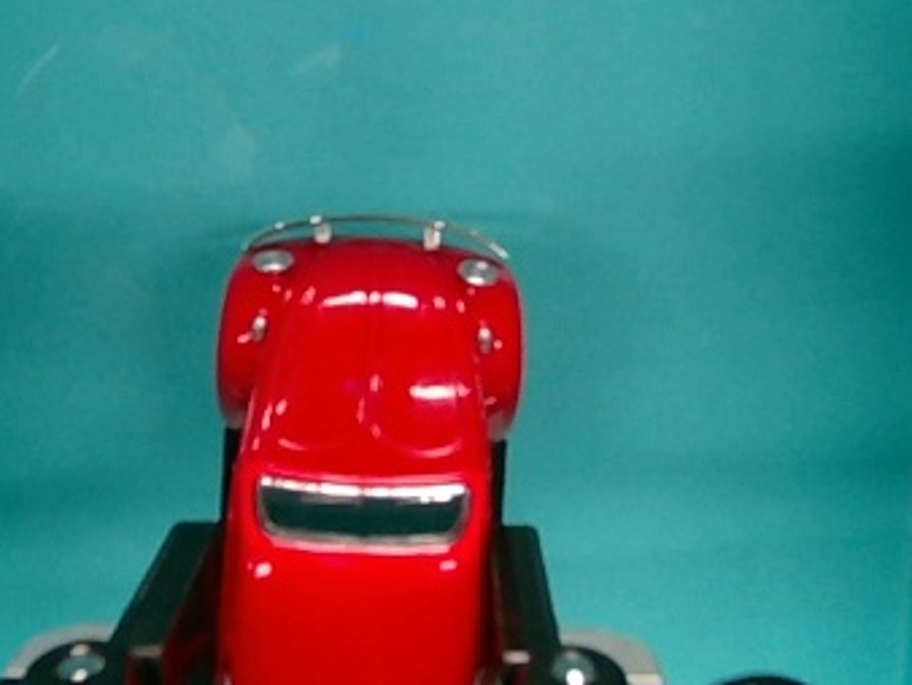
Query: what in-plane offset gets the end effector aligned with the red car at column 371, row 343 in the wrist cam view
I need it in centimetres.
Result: 0 to the right and 4 up
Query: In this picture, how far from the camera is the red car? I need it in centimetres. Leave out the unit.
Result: 14
